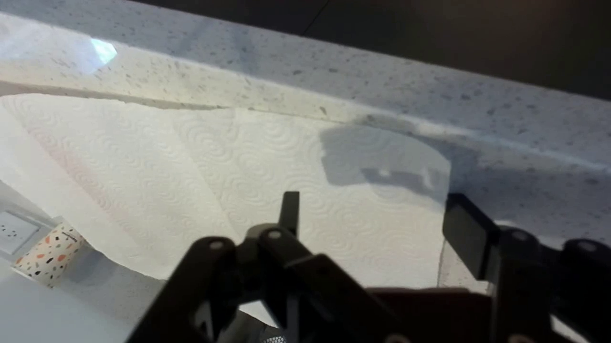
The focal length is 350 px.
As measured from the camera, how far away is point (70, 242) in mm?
735

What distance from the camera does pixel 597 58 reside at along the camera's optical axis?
18.7cm

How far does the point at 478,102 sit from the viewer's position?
14.4cm

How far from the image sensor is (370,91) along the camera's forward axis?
5.95 inches

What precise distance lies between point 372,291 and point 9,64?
0.297m

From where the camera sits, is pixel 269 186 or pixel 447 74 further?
pixel 269 186

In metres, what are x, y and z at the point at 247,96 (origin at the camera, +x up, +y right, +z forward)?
(0.037, -0.029, 0.171)

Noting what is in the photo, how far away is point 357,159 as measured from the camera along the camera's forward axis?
6.65 inches

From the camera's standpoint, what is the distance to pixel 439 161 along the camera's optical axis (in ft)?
0.485

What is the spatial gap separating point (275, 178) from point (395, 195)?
0.072 meters

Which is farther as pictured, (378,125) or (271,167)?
(271,167)

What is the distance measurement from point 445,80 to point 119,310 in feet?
2.803

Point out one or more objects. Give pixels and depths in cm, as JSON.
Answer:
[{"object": "sheet", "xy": [191, 166], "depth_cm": 23.5}]

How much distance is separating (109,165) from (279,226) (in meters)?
0.211

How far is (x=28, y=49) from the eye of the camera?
0.224m

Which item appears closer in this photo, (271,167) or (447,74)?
(447,74)

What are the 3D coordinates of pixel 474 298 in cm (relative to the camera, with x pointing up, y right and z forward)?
(-3.4, 4.5, 9.3)

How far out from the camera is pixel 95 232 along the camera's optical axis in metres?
0.421
